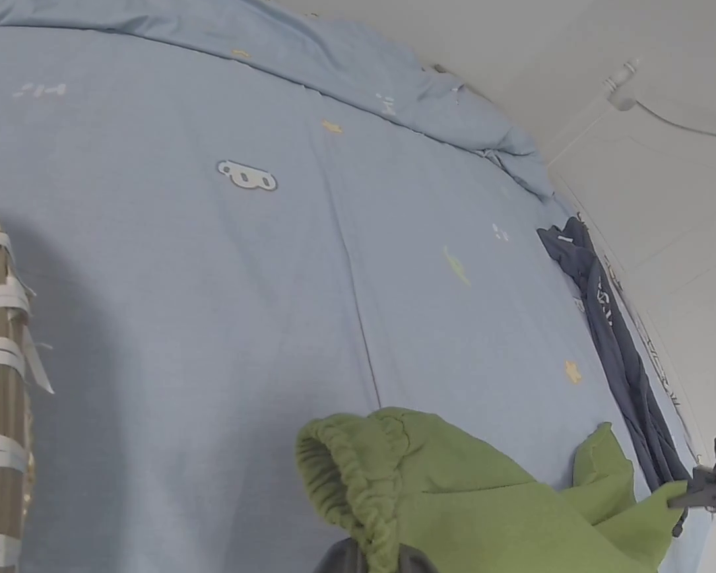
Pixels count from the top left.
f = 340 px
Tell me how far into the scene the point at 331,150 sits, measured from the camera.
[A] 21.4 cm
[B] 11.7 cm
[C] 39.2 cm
[C]
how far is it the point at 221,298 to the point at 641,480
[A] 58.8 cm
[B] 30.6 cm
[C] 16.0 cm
[A]
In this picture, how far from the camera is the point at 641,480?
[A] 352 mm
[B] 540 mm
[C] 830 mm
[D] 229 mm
[A]
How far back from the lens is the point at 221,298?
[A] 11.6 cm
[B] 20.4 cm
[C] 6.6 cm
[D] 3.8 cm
[B]
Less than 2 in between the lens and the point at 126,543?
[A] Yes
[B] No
[B]
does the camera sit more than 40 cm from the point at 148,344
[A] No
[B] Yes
[A]
